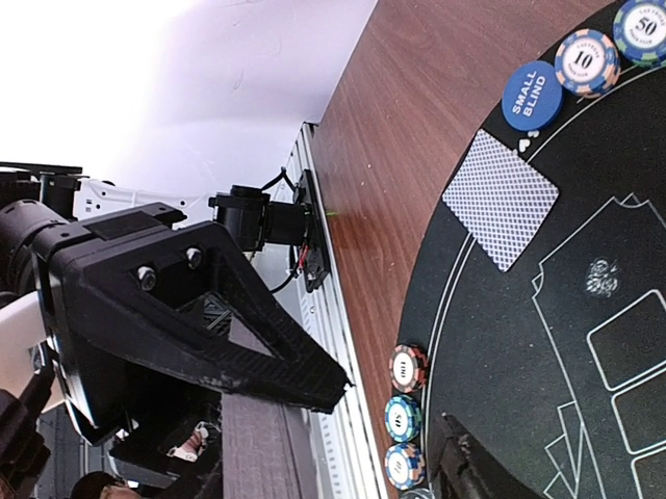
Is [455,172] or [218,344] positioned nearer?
[218,344]

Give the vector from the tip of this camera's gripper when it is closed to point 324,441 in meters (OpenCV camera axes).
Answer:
(-0.020, 0.198, 0.321)

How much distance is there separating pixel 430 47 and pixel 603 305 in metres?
0.27

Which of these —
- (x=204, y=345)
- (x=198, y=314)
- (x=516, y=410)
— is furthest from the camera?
(x=516, y=410)

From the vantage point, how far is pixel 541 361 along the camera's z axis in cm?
17.0

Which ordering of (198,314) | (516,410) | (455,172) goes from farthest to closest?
(455,172)
(516,410)
(198,314)

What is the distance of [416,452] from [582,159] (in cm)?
24.2

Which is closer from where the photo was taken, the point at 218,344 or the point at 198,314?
the point at 218,344

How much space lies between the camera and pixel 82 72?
435 mm

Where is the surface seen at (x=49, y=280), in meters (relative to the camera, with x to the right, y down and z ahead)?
(-0.091, 0.010, 0.085)

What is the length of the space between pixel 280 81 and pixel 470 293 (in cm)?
48.5

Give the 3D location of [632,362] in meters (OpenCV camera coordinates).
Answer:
(0.138, 0.054, 0.120)

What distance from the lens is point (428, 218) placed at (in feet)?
0.94

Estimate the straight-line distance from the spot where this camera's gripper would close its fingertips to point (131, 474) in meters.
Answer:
0.09

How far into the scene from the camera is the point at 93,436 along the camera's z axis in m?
0.11

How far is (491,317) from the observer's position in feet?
0.69

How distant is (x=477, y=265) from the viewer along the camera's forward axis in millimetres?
226

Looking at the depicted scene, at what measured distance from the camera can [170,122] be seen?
0.56 metres

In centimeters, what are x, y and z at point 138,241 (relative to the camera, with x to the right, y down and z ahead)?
(-6.2, -0.2, 9.8)

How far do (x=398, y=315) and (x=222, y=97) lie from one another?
18.68 inches

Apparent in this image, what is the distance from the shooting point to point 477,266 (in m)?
0.23

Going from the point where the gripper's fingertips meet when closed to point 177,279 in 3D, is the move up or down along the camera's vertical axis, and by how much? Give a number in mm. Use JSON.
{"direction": "up", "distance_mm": 44}

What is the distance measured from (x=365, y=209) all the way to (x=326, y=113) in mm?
228

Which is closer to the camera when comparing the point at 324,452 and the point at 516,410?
the point at 516,410

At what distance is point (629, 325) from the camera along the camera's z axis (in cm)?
12.5

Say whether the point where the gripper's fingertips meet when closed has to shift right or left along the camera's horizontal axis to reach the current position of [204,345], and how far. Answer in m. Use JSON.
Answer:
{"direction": "left", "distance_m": 0.036}

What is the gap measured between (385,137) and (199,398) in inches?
12.00
